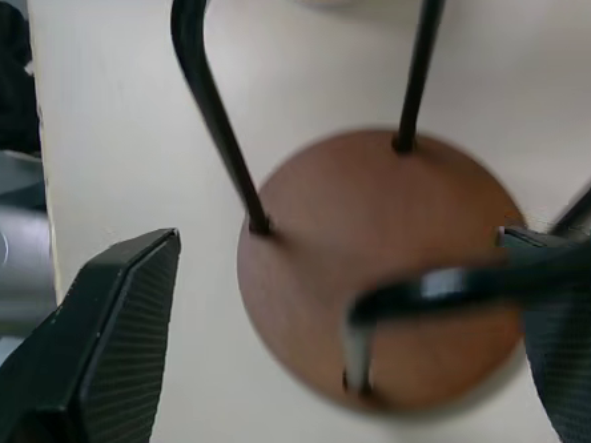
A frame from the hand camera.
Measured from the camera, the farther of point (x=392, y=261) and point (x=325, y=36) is point (x=325, y=36).
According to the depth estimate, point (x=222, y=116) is 12.1 centimetres from the camera.
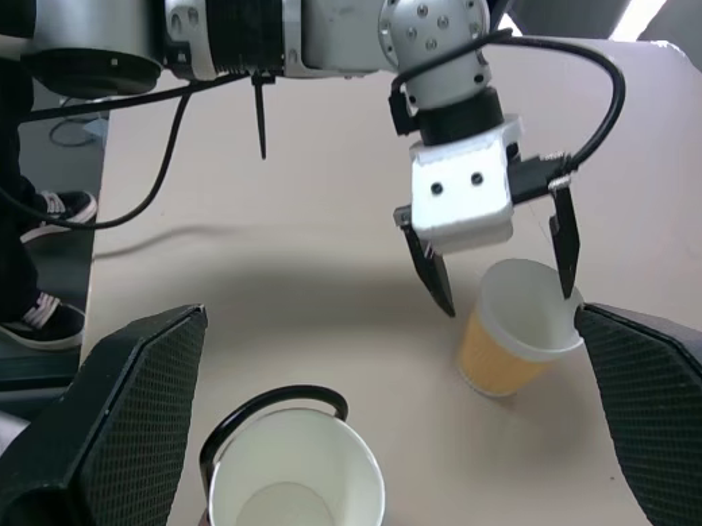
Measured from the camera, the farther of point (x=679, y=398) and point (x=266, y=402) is point (x=266, y=402).
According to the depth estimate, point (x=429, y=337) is 40.8 centimetres from the camera.
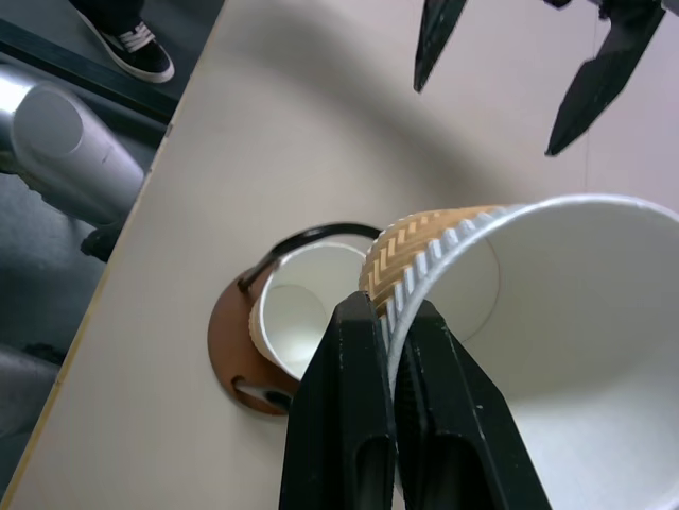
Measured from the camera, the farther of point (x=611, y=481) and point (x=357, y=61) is point (x=357, y=61).
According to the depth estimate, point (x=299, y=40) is 35.0 centimetres from the camera.
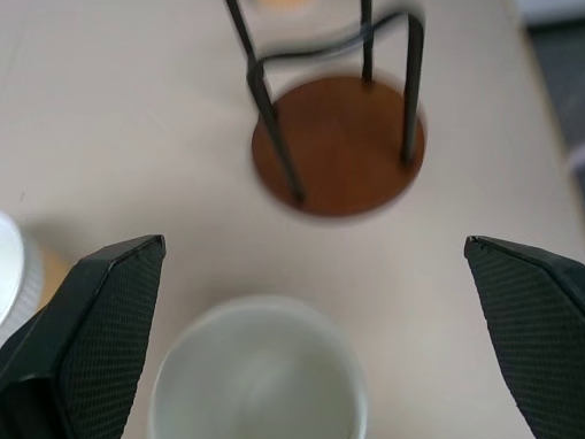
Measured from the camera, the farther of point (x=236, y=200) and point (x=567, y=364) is point (x=236, y=200).
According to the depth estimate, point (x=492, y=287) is 9.6 centimetres from the camera.
